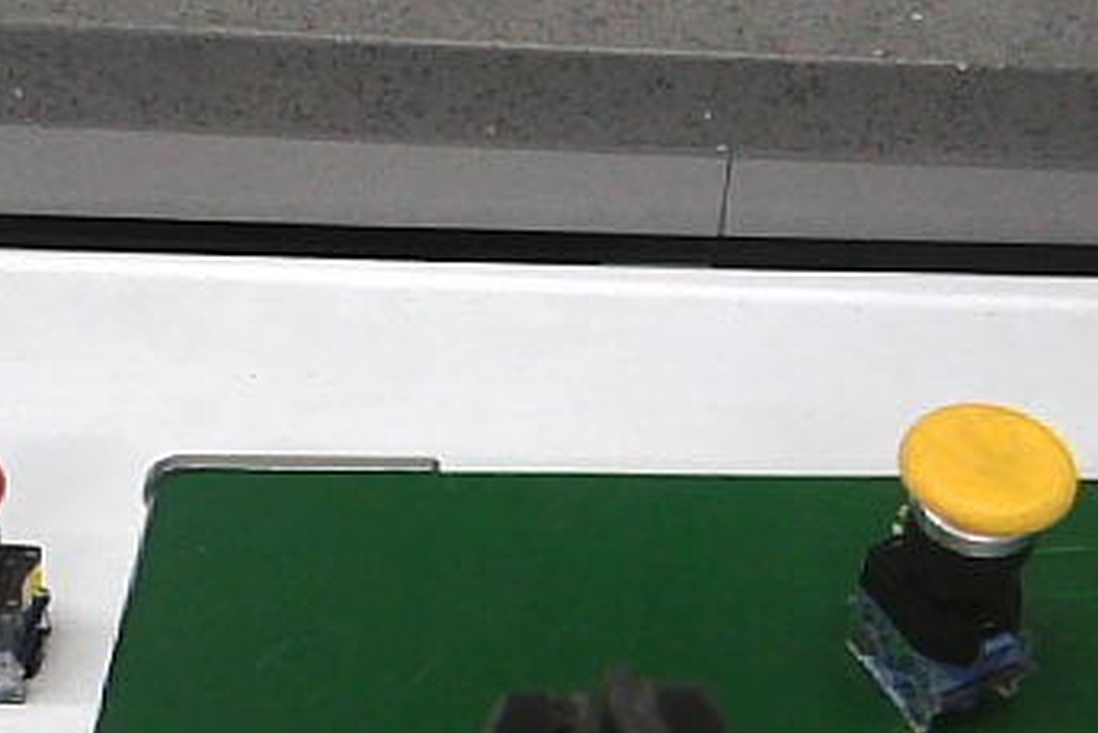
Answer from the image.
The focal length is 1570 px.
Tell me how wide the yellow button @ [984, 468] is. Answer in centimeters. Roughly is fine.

I'd estimate 4cm.

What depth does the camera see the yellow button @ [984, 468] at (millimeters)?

I'd estimate 342mm.

